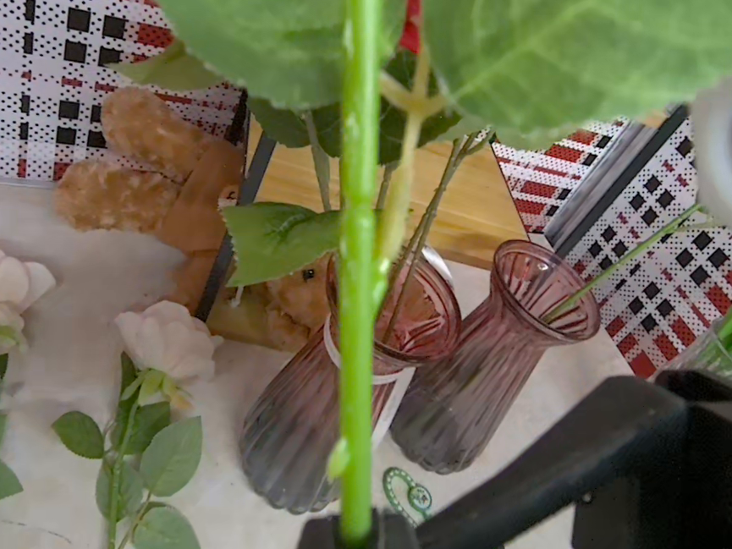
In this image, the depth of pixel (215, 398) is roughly 526 millimeters.
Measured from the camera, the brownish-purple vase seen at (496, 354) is 479 millimeters away.
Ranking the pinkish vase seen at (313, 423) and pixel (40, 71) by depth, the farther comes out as pixel (40, 71).
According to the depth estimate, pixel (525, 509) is 121 millimeters from the camera.
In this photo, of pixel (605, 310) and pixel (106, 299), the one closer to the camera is pixel (106, 299).
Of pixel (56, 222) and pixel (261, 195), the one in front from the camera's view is pixel (261, 195).
